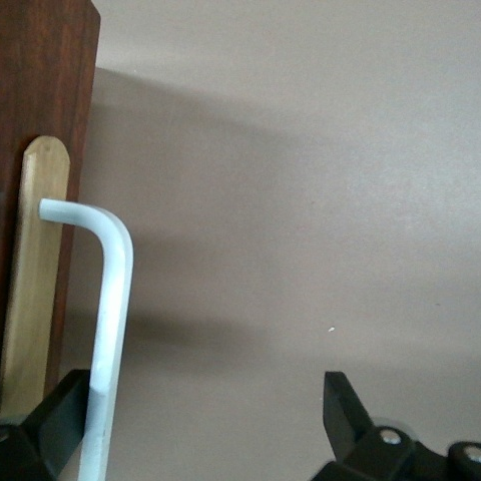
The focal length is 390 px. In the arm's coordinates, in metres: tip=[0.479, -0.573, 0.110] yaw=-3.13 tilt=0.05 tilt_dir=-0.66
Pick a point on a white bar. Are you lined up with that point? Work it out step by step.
White bar: pixel (95, 219)
Spot straight below the gripper: (226, 321)
Gap right in the picture ≈ -0.034 m
Gap up in the picture ≈ 0.073 m
Picture right, in the arm's axes = (cos(yaw), sin(yaw)) = (cos(-3.13), sin(-3.13)) = (-1.000, -0.012)
Picture up, in the arm's axes = (-sin(yaw), cos(yaw)) = (0.012, -1.000)
Move = gap right × picture right + gap up × picture up = -0.034 × (-1.000, -0.012) + 0.073 × (0.012, -1.000) = (0.035, -0.073) m
Goal = tip + move = (0.479, -0.573) + (0.035, -0.073) = (0.514, -0.646) m
Distance to move = √(0.035² + (-0.073)²) = 0.081 m
Lined up (within 0.02 m)? 0.081 ≥ 0.02, so no
